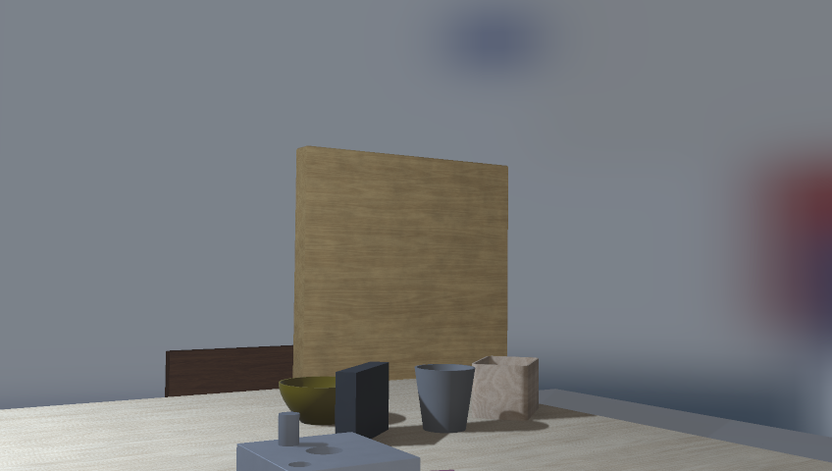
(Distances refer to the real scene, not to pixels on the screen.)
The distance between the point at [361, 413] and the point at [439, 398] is 12.3 cm.
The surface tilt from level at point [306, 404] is 61°.
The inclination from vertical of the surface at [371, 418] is 0°.
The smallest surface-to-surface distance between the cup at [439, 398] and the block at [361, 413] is 3.5 cm.
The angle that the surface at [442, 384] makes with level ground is 81°.
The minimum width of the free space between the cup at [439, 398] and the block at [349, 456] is 22.8 cm.
